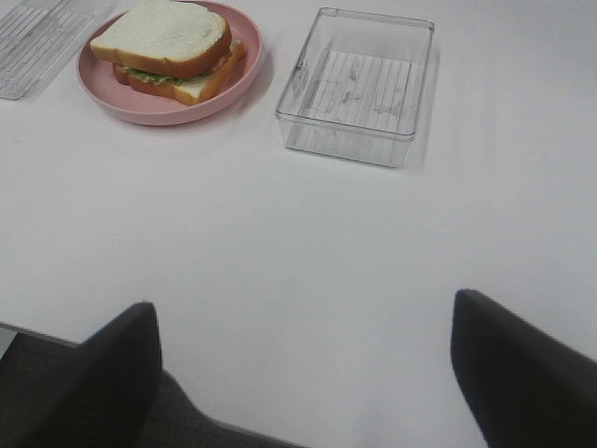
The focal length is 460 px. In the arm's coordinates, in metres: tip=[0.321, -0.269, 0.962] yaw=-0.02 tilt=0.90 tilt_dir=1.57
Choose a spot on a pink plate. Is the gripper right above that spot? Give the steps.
Pink plate: pixel (133, 106)
Spot straight below the gripper: (298, 425)
Gap right in the image ≈ -0.174 m
Gap up in the image ≈ 0.317 m
Image right, in the arm's axes = (cos(yaw), sin(yaw)) = (cos(-0.02), sin(-0.02)) = (1.000, -0.020)
Image up, in the arm's axes = (-sin(yaw), cos(yaw)) = (0.020, 1.000)
Move = gap right * image right + gap up * image up = -0.174 * (1.000, -0.020) + 0.317 * (0.020, 1.000) = (-0.168, 0.320) m
New position = tip + move = (0.321, -0.269) + (-0.168, 0.320) = (0.153, 0.051) m
Distance to move = sqrt((-0.168)^2 + 0.320^2) = 0.361 m
Lined up (within 0.02 m)? 0.361 >= 0.02, so no
